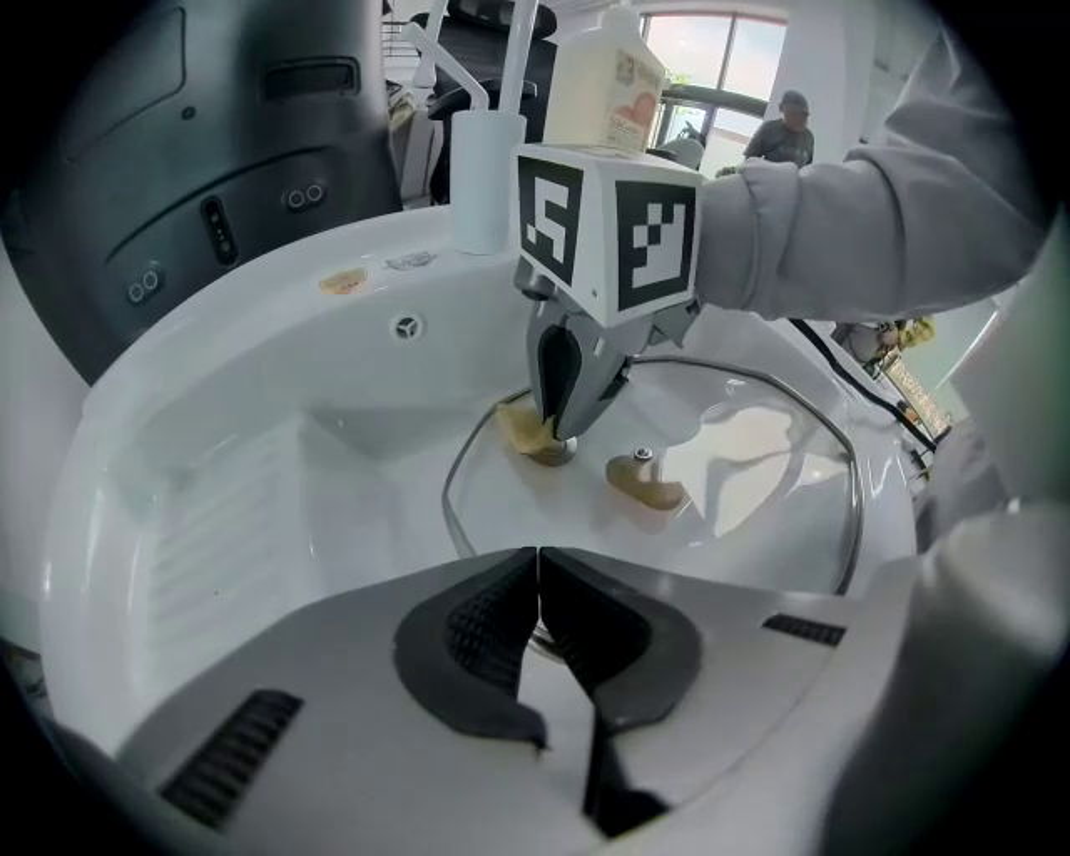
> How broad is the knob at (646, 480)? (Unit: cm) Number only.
3.5
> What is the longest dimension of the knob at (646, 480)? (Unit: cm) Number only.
5.8
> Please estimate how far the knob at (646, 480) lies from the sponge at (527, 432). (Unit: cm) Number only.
10.8
